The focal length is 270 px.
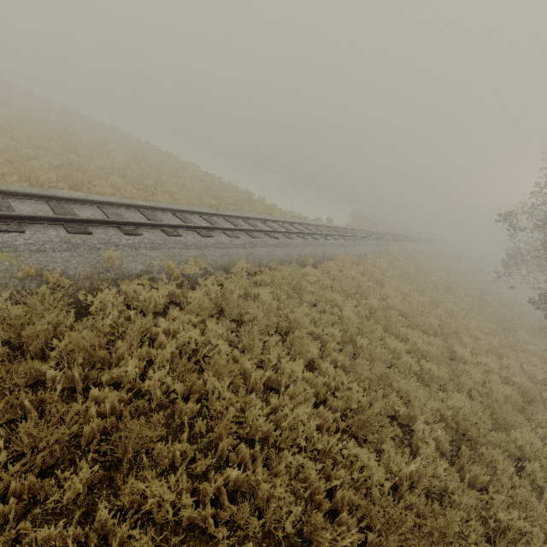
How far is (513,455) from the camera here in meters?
5.62

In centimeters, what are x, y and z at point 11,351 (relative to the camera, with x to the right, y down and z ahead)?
(-381, 114, 398)

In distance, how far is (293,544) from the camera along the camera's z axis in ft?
10.5

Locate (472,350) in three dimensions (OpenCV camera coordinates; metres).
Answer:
(6.84, 2.66, 9.41)

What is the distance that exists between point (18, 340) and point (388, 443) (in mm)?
5992

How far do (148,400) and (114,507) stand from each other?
4.71 ft

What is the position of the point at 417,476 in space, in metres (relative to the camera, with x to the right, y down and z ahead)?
(2.30, 3.25, 4.38)

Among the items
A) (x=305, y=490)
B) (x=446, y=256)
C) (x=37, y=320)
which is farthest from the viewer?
(x=446, y=256)

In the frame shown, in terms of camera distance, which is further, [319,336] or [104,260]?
[319,336]

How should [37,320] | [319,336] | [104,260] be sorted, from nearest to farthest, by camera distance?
[37,320] < [104,260] < [319,336]

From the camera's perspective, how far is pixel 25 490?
271 cm

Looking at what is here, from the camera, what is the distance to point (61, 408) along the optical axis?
3559 millimetres

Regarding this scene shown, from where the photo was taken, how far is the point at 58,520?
2.70 m

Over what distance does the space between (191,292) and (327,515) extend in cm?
470

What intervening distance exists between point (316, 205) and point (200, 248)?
34162 mm

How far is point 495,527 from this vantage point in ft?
12.9

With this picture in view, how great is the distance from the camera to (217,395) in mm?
4254

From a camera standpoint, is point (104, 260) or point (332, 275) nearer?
point (104, 260)

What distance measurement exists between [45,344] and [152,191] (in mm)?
11019

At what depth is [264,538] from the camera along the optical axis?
314 cm

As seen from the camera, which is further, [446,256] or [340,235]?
[446,256]
